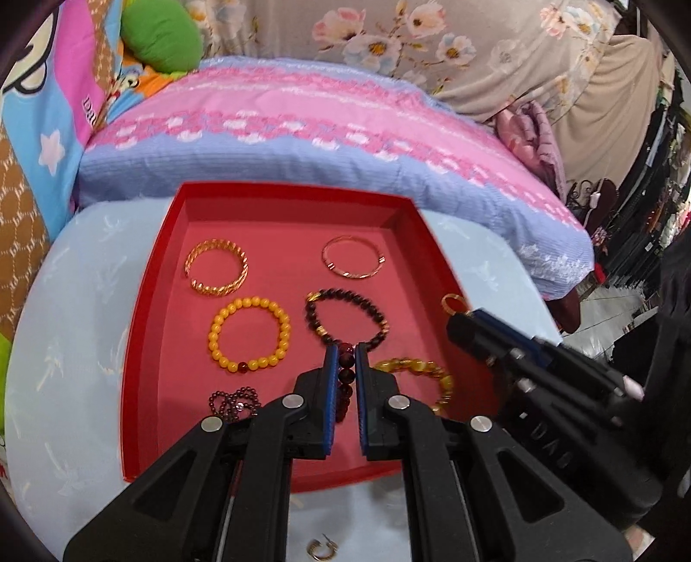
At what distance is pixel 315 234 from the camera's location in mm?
272

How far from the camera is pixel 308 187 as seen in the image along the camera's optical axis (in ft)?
0.803

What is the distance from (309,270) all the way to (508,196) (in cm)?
46.3

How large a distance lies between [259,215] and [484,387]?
0.258 metres

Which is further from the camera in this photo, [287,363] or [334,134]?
[334,134]

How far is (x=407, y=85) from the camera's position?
778 millimetres

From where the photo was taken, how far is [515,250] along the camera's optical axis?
46.7 cm

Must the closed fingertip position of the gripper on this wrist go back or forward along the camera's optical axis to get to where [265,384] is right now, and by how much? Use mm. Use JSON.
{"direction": "forward", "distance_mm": 39}

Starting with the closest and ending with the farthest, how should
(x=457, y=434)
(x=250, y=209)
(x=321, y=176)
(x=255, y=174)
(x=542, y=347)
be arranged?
(x=457, y=434)
(x=542, y=347)
(x=250, y=209)
(x=255, y=174)
(x=321, y=176)

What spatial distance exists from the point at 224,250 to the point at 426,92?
44.84 inches

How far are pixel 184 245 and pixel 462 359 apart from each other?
0.889 feet

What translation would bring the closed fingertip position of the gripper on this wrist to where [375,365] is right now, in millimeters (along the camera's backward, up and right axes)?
(-65, -29, 23)

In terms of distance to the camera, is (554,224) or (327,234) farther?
(554,224)

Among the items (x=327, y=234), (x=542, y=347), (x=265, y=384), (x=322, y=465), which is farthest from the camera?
(x=327, y=234)

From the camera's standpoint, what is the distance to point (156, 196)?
0.280 meters

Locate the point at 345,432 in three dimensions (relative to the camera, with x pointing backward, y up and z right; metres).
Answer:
(-0.162, -0.105, 0.000)

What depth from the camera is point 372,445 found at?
2.45 inches

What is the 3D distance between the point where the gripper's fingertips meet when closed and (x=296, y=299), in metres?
0.100

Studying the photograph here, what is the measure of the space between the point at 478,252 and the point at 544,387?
295mm

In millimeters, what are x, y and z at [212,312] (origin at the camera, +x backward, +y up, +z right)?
(-191, -25, -105)

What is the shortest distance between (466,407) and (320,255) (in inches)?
7.59

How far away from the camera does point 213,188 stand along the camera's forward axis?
21.7cm

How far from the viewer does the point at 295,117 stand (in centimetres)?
39.0

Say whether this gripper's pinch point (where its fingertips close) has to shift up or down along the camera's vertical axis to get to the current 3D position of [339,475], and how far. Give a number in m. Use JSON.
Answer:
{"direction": "down", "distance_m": 0.090}

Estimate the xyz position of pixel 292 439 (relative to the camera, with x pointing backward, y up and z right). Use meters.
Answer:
(-0.065, -0.045, -0.015)

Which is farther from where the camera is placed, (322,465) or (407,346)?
(407,346)

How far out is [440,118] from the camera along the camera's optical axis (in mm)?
746
